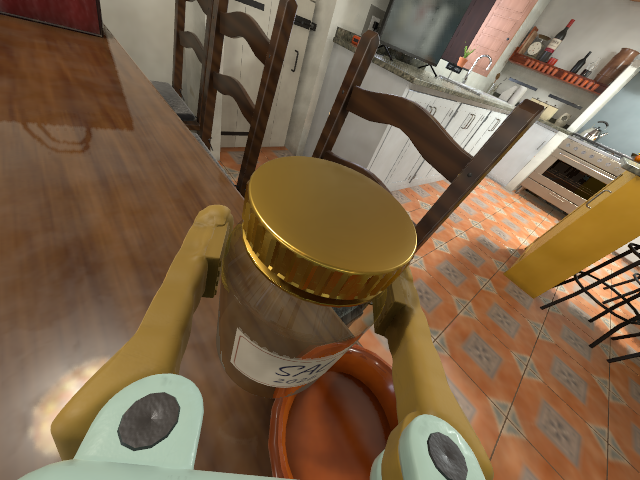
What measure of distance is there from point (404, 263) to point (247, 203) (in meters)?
0.055

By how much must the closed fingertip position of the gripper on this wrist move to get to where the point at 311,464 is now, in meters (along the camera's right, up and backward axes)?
(0.001, -0.155, -0.039)

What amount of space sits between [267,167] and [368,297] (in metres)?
0.063

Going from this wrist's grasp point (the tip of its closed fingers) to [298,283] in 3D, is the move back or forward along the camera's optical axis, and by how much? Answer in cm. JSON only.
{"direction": "back", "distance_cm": 5.9}

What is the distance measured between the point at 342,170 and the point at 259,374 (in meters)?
0.105

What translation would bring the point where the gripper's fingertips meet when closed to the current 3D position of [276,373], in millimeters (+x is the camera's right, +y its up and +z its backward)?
(-13, -53, 25)

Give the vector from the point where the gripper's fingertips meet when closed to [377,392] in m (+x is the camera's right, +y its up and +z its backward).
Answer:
(0.060, -0.131, -0.084)

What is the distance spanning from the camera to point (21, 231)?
9.10 inches

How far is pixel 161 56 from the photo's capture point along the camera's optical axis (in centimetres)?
144.7

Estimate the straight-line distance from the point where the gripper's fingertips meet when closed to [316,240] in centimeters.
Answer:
6.3

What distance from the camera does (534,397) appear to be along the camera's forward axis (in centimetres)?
119.2

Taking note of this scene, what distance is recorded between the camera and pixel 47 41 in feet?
1.755

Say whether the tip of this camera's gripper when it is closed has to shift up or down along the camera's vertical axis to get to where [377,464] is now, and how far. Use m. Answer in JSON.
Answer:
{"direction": "down", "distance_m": 0.054}

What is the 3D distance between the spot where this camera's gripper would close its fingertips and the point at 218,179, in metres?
0.308

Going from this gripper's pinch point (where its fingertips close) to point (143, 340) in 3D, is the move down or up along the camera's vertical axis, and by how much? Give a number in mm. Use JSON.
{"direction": "down", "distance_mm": 16}

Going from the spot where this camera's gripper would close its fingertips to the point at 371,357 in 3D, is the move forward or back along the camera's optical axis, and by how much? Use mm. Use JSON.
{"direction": "forward", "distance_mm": 80}

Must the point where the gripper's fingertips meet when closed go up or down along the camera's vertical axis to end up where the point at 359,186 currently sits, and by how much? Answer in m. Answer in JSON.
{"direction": "up", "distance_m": 0.032}

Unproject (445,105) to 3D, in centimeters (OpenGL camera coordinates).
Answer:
(92.6, 99.2, -177.7)

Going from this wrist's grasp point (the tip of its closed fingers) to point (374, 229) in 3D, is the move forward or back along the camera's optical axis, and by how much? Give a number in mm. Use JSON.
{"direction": "back", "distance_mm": 48}

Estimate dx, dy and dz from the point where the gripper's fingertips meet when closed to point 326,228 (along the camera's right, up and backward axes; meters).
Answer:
(0.009, 0.012, 0.056)
